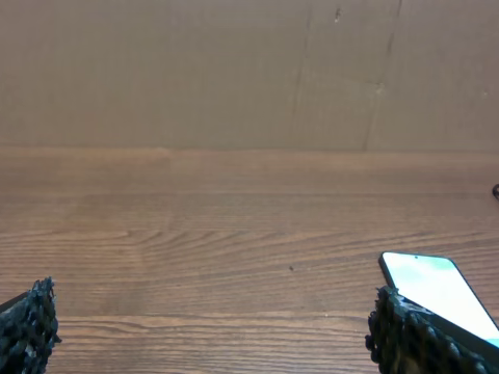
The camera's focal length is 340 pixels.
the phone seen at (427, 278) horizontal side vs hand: right
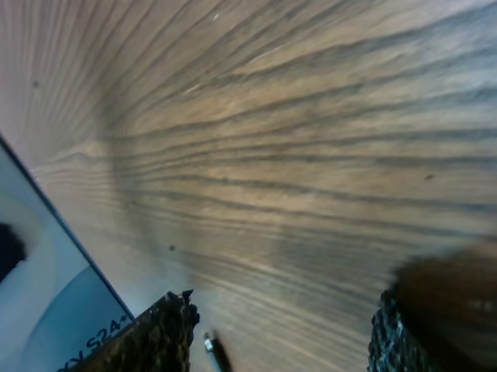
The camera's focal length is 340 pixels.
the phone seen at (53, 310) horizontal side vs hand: left
